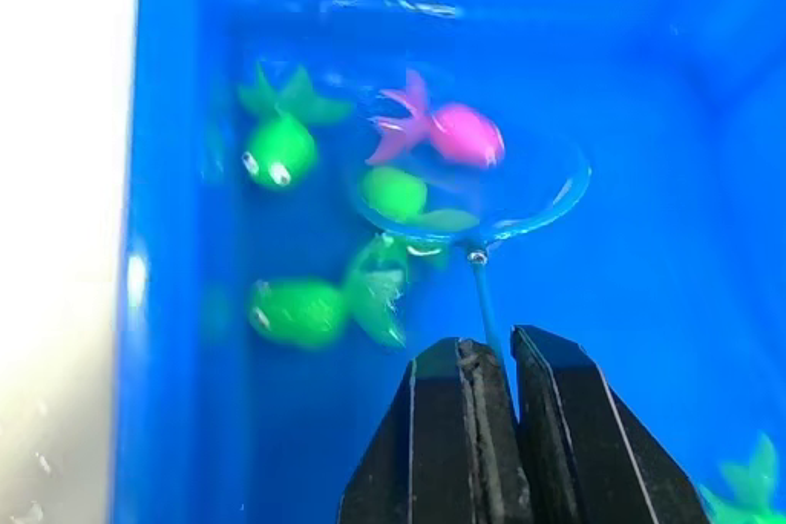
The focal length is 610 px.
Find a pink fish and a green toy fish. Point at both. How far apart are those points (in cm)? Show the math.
Pink fish: pixel (466, 138), depth ≈ 18.7 cm
Green toy fish: pixel (279, 153), depth ≈ 17.2 cm
Offset across the image ≈ 5.4 cm
Depth offset = 18.7 − 17.2 = 1.5 cm
Distance = √(offset across the image² + depth offset²) = √(5.4² + 1.5²) = 5.6 cm
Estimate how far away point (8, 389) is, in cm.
15.8
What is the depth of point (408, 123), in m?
0.193
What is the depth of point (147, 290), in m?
0.088
